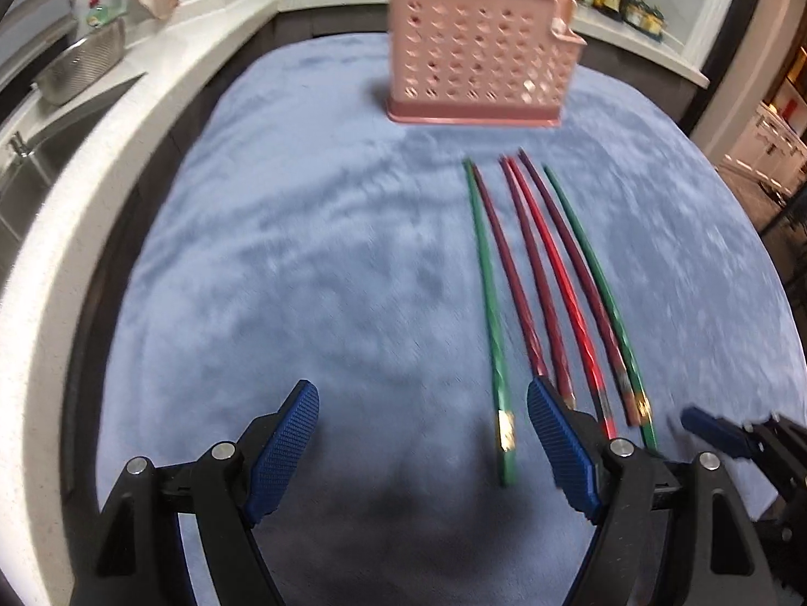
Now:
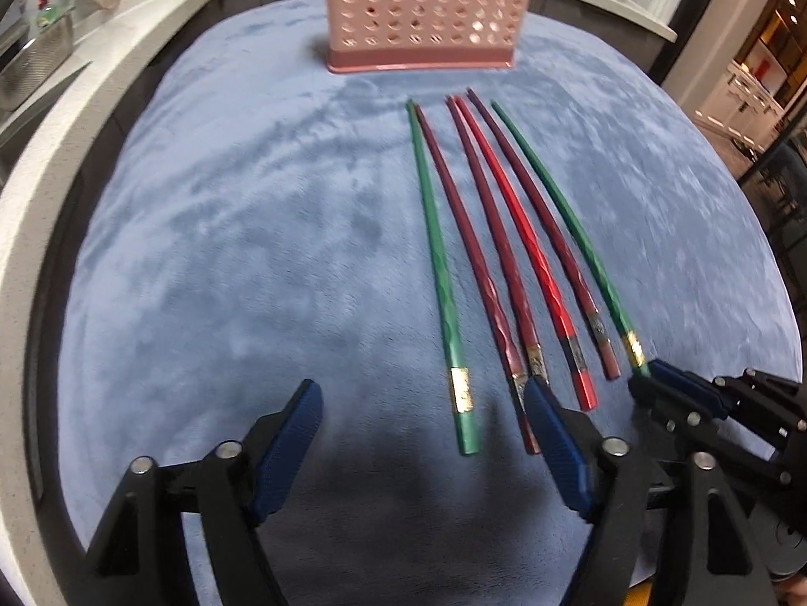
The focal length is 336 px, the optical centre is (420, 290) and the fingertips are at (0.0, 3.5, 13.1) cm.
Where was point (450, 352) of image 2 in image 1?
[498, 397]
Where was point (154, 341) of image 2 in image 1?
[222, 367]
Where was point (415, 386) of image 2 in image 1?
[467, 425]
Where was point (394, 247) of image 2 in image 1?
[454, 302]
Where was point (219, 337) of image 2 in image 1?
[289, 370]
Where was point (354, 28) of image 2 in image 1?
[416, 80]
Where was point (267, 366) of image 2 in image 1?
[335, 400]
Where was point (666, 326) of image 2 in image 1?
[684, 380]
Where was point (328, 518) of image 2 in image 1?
[379, 537]
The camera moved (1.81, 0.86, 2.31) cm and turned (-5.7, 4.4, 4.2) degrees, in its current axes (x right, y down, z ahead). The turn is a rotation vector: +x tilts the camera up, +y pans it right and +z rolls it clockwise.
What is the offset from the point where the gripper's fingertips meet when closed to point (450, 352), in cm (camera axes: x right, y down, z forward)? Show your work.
In image 1: (498, 397)
Lens distortion: too large to triangulate
Depth by eye ≈ 15.2 cm
Right of the camera = (x − centre x) × depth ÷ focal length = (450 − 420) × 15.2 ÷ 336 = 1.4 cm
Down from the camera = (y − centre y) × depth ÷ focal length = (352 − 290) × 15.2 ÷ 336 = 2.8 cm
Offset = (right, down, depth) − fingertips = (1.4, 2.8, 15.2) − (0.0, 3.5, 13.1) = (1.4, -0.7, 2.1) cm
Between the fingers? no
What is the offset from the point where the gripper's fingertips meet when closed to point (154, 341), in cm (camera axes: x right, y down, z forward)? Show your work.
In image 1: (222, 367)
Lens distortion: too large to triangulate
Depth by eye ≈ 13.2 cm
Right of the camera ≈ -13.8 cm
Down from the camera ≈ 2.6 cm
Offset = (right, down, depth) − fingertips = (-13.8, 2.6, 13.2) − (0.0, 3.5, 13.1) = (-13.8, -0.9, 0.1) cm
Between the fingers? no
